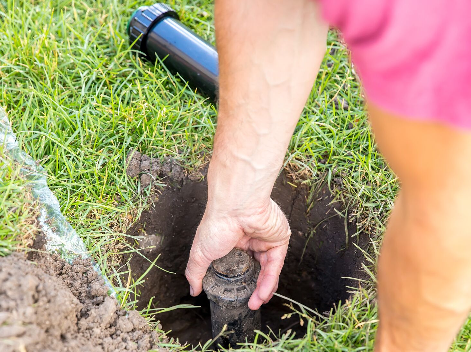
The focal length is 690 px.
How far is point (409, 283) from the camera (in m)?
0.462
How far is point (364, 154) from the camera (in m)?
0.723
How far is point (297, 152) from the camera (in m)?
0.716
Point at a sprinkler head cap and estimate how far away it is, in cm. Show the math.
Position in the image: (231, 279)
Edge pixels: (214, 302), (249, 255)
Span in pixels = sqrt((249 - 214)^2 + (302 - 255)^2) = 59 px
Real span ≈ 5.6 cm
Distance from the camera = focal length * real span / span in pixels = 690 * 5.6 / 59 = 65.5 cm
